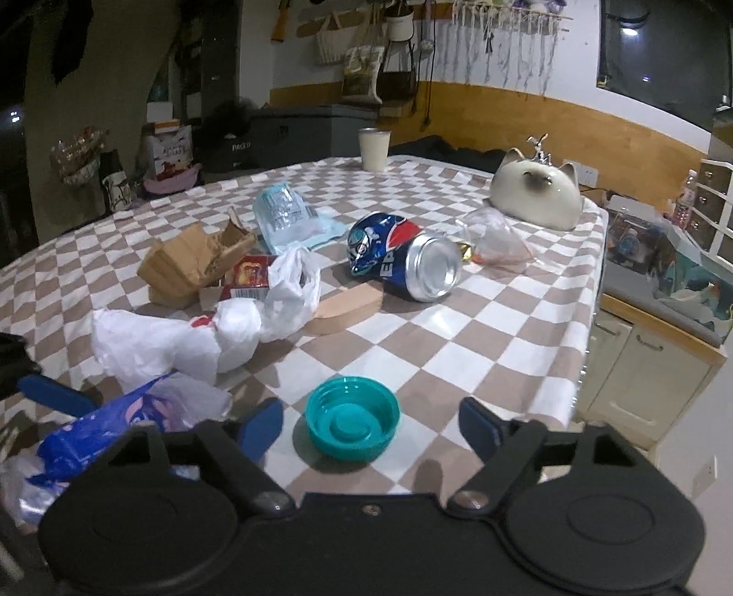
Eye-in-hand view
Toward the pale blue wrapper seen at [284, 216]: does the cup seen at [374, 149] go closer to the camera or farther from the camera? closer
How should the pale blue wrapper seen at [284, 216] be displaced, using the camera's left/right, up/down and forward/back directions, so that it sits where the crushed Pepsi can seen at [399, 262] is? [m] right 0.119, then down 0.067, then back 0.084
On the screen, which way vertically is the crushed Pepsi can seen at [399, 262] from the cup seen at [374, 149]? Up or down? down
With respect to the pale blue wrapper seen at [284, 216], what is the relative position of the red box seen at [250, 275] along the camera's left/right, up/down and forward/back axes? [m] left 0.003, then down 0.077, then back 0.089
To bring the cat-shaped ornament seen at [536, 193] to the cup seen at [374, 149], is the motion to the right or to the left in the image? left
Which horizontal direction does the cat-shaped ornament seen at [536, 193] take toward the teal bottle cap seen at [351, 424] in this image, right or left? left
